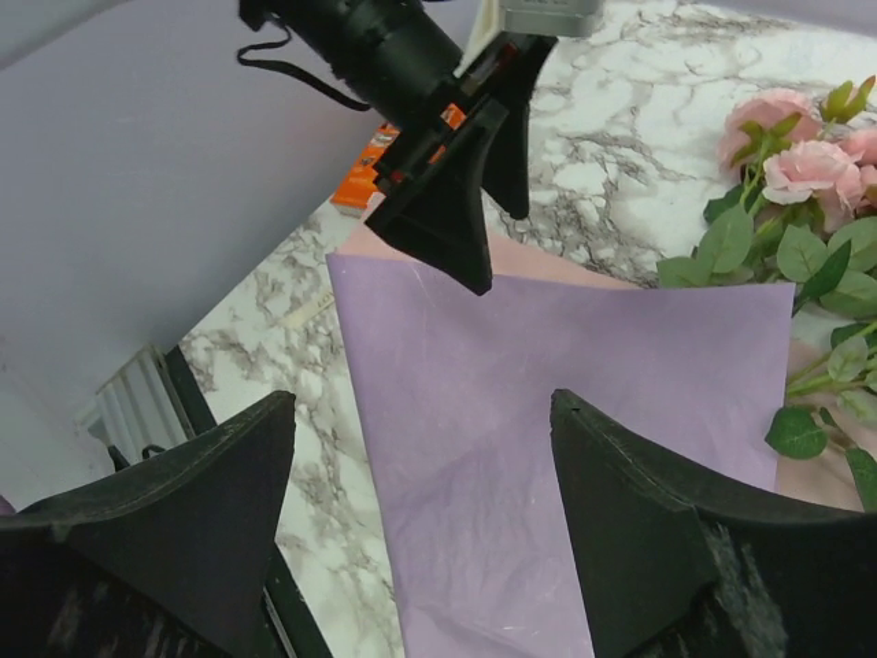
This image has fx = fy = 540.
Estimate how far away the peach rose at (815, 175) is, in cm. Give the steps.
Actual span ~ 4.7 cm
Opposite edges: (802, 201), (833, 144)
Apparent span = sqrt((833 - 802)**2 + (201 - 144)**2) = 65 px
Depth = focal length * actual span / apparent span = 540 * 4.7 / 65 = 39.0 cm
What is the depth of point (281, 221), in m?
0.699
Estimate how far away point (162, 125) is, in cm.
55.7
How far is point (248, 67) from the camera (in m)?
0.572
